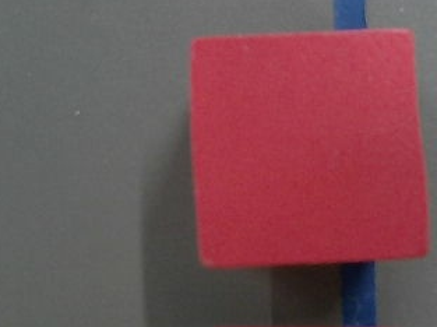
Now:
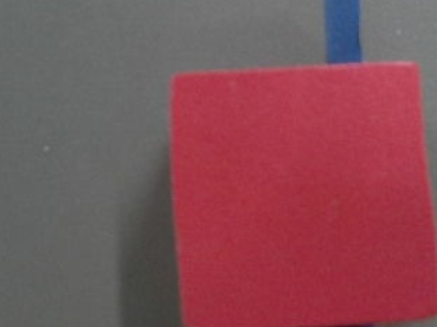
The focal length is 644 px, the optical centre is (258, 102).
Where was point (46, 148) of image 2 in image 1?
[77, 113]
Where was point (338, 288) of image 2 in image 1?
[338, 229]
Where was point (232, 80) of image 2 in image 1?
[246, 44]
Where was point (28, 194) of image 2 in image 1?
[61, 155]
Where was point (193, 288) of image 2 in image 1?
[209, 227]
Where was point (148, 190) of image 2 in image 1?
[169, 152]
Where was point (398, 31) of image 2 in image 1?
[401, 9]
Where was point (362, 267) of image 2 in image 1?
[360, 211]
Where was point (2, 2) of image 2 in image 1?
out of view
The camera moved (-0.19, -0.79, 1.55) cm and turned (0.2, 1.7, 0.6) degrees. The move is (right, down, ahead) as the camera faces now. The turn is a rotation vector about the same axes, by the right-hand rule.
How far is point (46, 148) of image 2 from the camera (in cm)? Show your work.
Match in image 1: (77, 113)
Lens distortion: small
Corrected for the turn = (77, 113) rotated by (-0.2, -1.7, -0.6) degrees = (56, 117)
Shift in y = 117 − 148 = -31 px
Pixels from centre = 117 − 102 = 15 px
Depth = (focal length × move down − pixels from centre × move ahead) ÷ shift = (644 × (-0.79) − 15 × 1.55) ÷ (-31) = (-508.76 − 23.25) ÷ (-31) = -532.01 ÷ (-31) = 17.2 cm
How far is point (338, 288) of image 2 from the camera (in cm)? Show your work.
Match in image 1: (338, 229)
Lens distortion: small
Corrected for the turn = (338, 229) rotated by (-0.2, -1.7, -0.6) degrees = (320, 230)
Shift in y = 230 − 288 = -58 px
Pixels from centre = 230 − 102 = 128 px
Depth = (focal length × move down − pixels from centre × move ahead) ÷ shift = (644 × (-0.79) − 128 × 1.55) ÷ (-58) = (-508.76 − 198.4) ÷ (-58) = -707.16 ÷ (-58) = 12.2 cm
